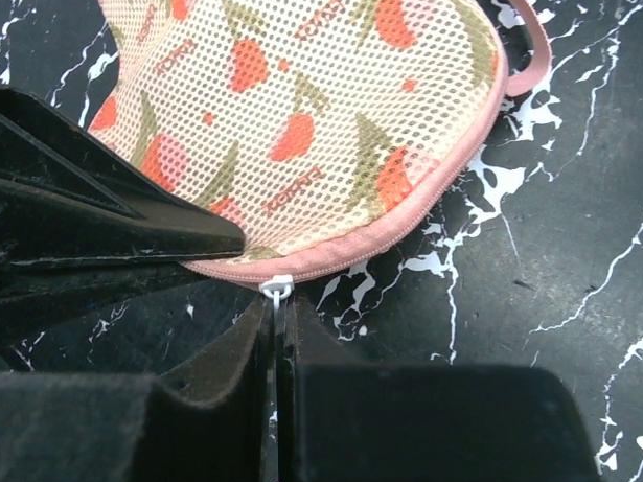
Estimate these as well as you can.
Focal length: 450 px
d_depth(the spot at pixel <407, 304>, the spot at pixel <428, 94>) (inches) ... 2.8
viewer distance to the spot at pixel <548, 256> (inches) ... 8.0
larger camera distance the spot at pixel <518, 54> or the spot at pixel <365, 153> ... spot at pixel <518, 54>
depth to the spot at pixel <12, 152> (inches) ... 4.3
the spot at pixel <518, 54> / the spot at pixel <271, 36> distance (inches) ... 4.8
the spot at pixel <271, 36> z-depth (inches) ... 6.9
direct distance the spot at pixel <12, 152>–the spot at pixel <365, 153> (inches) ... 3.8
